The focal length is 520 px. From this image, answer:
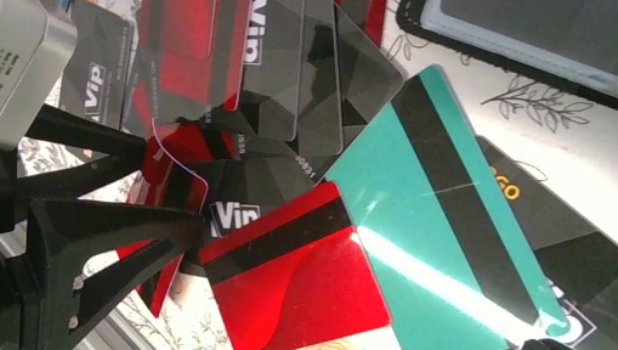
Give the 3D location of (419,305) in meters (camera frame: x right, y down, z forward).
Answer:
(0.036, 0.043, 0.172)

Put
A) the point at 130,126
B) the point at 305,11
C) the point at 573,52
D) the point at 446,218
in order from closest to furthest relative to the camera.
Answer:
the point at 573,52
the point at 446,218
the point at 305,11
the point at 130,126

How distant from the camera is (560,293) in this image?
0.147 meters

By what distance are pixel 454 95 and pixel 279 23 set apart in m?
0.072

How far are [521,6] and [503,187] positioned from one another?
49 millimetres

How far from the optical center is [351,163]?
18.2cm

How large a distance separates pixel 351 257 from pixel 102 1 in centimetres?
19.3

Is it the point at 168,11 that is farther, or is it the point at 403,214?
the point at 168,11

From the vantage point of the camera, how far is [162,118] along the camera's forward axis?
0.244 meters

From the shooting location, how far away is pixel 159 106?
0.244 metres

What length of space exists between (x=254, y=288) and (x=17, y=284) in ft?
0.307

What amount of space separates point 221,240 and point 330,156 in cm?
7.1

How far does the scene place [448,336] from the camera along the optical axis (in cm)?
16.8

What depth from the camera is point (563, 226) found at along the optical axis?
5.71 inches

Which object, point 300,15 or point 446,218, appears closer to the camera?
point 446,218

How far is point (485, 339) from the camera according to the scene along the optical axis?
16.1cm

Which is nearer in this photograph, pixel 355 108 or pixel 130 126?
pixel 355 108

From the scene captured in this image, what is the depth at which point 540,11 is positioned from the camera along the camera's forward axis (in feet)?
0.442

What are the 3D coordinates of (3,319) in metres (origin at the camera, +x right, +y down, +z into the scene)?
(-0.092, 0.043, 0.149)

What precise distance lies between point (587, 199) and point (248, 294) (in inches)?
5.28

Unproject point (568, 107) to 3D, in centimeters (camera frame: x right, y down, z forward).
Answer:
(6.8, -1.8, 14.2)

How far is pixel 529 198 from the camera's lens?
0.491 feet

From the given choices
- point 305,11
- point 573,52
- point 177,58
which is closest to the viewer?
point 573,52
